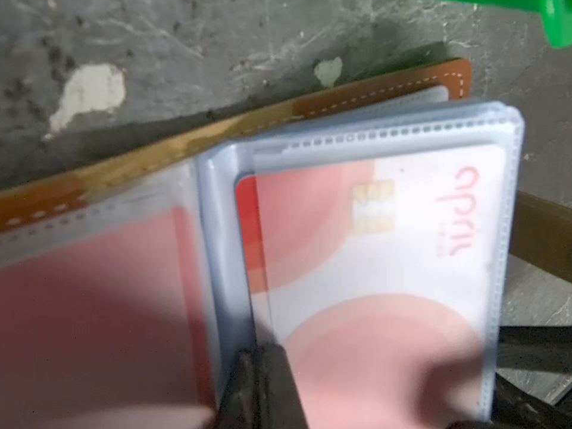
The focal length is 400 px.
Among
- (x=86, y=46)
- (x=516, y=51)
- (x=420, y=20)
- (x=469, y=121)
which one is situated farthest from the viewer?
(x=516, y=51)

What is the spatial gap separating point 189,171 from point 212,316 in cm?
2.8

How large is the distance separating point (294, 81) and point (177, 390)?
0.063 metres

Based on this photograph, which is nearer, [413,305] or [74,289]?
[74,289]

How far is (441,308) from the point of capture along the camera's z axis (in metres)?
0.099

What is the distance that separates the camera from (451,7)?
0.350ft

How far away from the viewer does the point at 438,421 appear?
0.378ft

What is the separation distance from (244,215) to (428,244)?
4.0 cm

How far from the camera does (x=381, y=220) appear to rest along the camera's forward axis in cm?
8.5

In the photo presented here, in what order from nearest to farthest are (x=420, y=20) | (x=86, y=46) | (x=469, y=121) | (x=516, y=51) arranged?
1. (x=86, y=46)
2. (x=469, y=121)
3. (x=420, y=20)
4. (x=516, y=51)

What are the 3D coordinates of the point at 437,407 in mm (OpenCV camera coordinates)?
(38, 45, 113)

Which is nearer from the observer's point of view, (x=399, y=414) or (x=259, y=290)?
(x=259, y=290)

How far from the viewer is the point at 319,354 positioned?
3.93 inches

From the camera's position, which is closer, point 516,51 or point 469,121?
point 469,121

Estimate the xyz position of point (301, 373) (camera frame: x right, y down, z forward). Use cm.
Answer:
(0.3, 3.4, 10.2)

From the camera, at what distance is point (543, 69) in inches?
5.92

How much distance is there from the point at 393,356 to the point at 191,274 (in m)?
0.055

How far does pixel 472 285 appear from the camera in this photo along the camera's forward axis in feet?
0.317

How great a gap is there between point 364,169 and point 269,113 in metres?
0.022

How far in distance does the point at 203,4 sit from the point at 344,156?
37mm

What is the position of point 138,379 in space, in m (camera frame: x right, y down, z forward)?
(-0.027, 0.027, 0.076)

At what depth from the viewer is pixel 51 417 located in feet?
0.224

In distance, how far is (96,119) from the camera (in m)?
0.063
